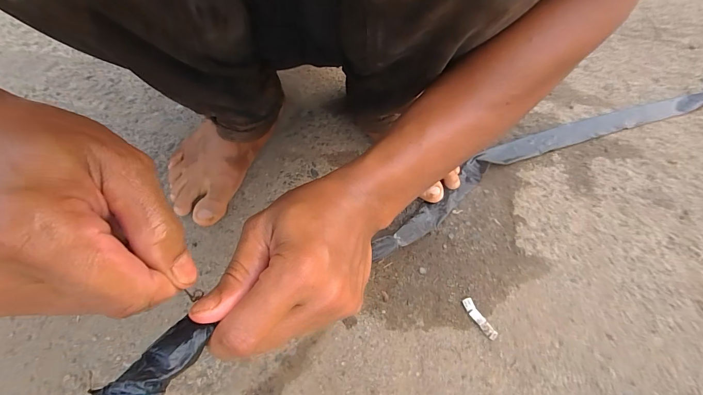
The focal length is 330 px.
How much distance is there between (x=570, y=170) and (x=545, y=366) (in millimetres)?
276

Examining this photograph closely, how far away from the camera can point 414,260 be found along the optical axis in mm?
398

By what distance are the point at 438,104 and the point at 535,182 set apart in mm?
305

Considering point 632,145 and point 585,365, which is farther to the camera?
point 632,145

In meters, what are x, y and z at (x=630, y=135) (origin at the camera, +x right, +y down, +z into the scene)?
(0.436, -0.096, 0.519)

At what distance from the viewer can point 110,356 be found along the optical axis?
12.97 inches

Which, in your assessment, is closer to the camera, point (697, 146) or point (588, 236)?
point (588, 236)

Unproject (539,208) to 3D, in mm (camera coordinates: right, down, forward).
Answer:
(248, 14, 440)

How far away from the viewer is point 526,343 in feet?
1.153

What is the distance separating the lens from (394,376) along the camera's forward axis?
332 mm

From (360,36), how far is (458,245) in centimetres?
27.3

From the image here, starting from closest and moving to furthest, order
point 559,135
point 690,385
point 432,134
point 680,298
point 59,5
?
point 59,5
point 432,134
point 690,385
point 680,298
point 559,135

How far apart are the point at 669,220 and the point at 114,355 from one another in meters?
0.670

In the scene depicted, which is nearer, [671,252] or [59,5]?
[59,5]

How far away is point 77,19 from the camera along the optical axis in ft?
0.586

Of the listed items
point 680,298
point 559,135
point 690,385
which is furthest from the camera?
point 559,135

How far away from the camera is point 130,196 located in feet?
0.498

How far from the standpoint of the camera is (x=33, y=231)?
115 mm

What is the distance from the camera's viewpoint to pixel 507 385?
0.330m

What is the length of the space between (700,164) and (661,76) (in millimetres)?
204

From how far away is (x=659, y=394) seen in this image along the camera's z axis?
327mm

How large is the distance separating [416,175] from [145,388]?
0.196 metres

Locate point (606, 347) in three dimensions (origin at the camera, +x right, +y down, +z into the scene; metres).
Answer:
(0.270, 0.158, 0.351)
